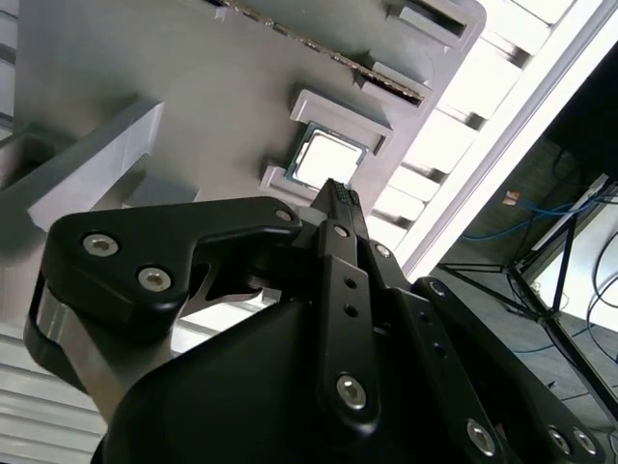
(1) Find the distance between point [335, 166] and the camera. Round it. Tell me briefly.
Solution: Looking through the camera, point [335, 166] is about 22 cm away.
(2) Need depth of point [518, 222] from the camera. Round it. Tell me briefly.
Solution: The distance from the camera to point [518, 222] is 129 cm.
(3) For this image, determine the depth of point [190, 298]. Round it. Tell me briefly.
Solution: The photo places point [190, 298] at a depth of 10 cm.
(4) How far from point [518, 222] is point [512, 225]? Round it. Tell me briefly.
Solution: Point [512, 225] and point [518, 222] sit about 2 cm from each other.
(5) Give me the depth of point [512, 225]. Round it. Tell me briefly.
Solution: Looking through the camera, point [512, 225] is about 130 cm away.
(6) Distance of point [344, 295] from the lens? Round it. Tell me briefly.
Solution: The photo places point [344, 295] at a depth of 9 cm.
